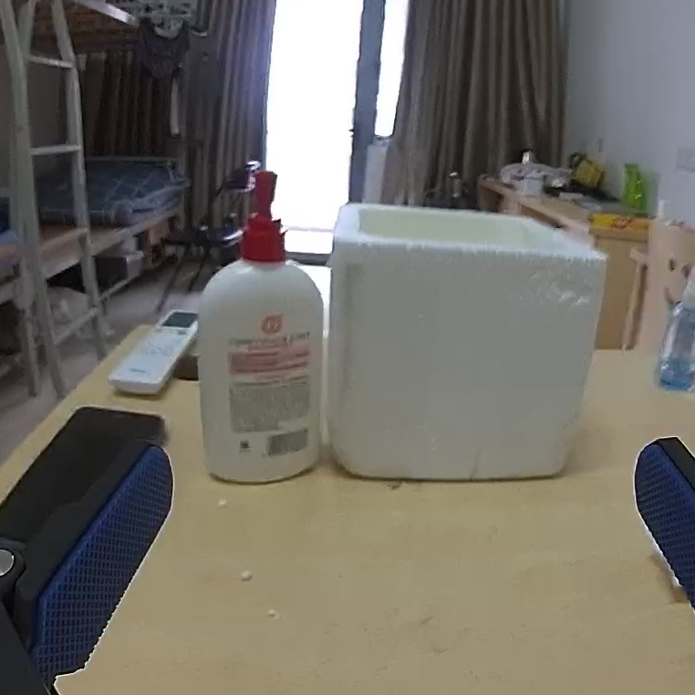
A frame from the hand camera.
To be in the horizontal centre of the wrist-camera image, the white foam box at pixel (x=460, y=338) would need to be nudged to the left.
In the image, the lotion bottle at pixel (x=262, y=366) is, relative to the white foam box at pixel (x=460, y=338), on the left.
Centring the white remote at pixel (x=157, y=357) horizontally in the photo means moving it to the right.
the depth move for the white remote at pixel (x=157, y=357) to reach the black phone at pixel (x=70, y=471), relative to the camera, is closer
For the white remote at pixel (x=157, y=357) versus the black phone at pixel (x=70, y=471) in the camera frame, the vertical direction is up.
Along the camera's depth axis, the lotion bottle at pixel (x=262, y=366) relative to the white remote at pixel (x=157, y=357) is closer.
